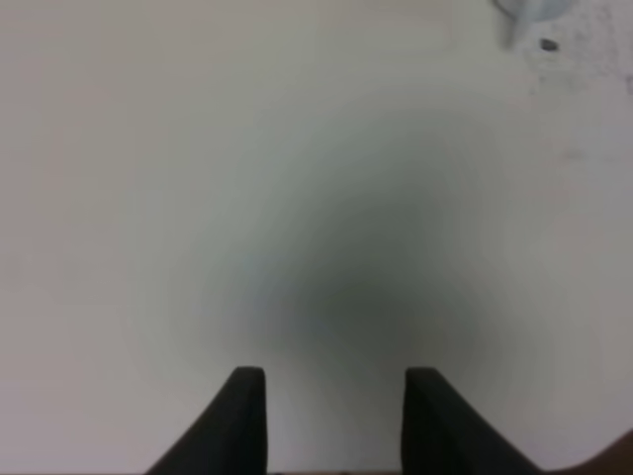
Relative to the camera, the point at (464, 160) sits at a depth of 13.7 in.
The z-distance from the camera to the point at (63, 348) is 12.7 in.
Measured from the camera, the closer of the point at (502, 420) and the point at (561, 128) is the point at (502, 420).
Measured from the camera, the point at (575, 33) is 14.7 in away.
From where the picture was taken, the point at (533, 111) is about 14.1 in away.
